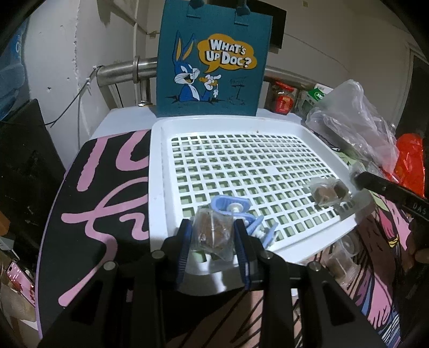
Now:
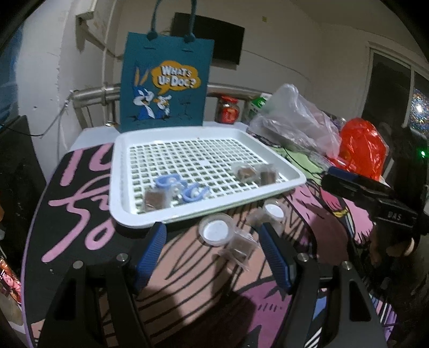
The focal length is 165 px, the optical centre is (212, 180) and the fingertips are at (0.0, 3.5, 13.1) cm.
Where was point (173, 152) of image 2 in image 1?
[230, 151]
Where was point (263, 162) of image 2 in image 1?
[331, 173]
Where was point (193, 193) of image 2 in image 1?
[267, 225]
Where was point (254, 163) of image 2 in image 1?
[324, 175]
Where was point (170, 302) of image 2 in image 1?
out of view
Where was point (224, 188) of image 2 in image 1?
[301, 212]
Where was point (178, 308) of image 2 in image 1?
out of view
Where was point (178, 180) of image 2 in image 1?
[245, 206]
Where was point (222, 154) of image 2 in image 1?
[289, 157]
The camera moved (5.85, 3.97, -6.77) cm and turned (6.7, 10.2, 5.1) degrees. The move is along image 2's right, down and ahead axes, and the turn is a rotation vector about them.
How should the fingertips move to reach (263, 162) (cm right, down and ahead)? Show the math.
Match in image 1: (331, 173)
Lens distortion: too large to triangulate
Depth ≈ 34.8 cm
Right of the camera ≈ 11.1 cm
Down from the camera ≈ -4.1 cm
Offset = (right, down, depth) − fingertips = (11.1, -4.1, 34.8) − (0.0, 3.5, 13.1) = (11.1, -7.6, 21.7) cm
Would the fingertips close on that exact spot? no
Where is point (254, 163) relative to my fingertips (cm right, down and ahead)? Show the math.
Match in image 1: (324, 175)
Lens distortion: too large to triangulate
Depth ≈ 33.5 cm
Right of the camera ≈ 8.8 cm
Down from the camera ≈ -3.6 cm
Offset = (right, down, depth) − fingertips = (8.8, -3.6, 33.5) − (0.0, 3.5, 13.1) = (8.8, -7.1, 20.4) cm
Would the fingertips close on that exact spot? no
